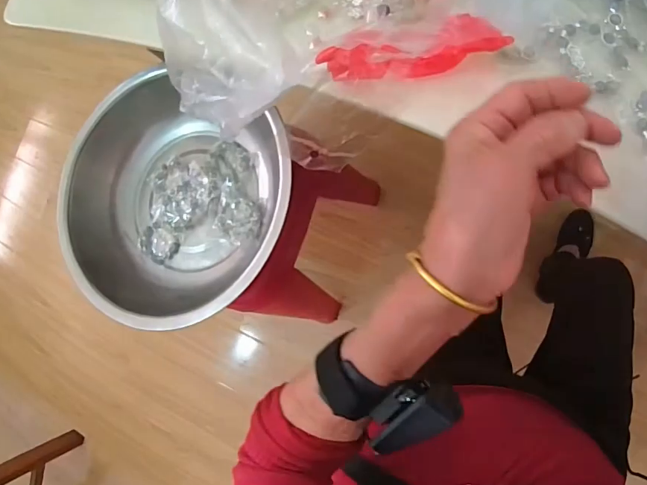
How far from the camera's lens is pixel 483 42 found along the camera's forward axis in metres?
0.258

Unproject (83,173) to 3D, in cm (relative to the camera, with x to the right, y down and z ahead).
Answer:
(-37.0, -11.6, 63.2)

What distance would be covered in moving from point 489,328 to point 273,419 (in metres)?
0.348

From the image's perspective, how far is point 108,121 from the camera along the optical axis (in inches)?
25.00

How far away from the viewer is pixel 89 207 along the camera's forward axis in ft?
2.120

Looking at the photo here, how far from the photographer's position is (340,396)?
0.855ft

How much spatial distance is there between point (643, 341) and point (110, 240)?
1.241 metres

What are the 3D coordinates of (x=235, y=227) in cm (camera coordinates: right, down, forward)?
(-12.6, -2.2, 65.0)

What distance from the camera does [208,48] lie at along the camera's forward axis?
26.9cm

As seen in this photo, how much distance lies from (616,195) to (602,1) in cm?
16.7

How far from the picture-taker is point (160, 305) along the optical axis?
0.674 metres

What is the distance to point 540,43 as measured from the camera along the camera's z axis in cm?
29.3

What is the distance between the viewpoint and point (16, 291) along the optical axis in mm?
1426

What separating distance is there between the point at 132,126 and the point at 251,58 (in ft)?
1.540

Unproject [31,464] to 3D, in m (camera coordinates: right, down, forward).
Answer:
(-0.837, 0.583, 0.978)

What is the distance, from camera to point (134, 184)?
68.4 cm
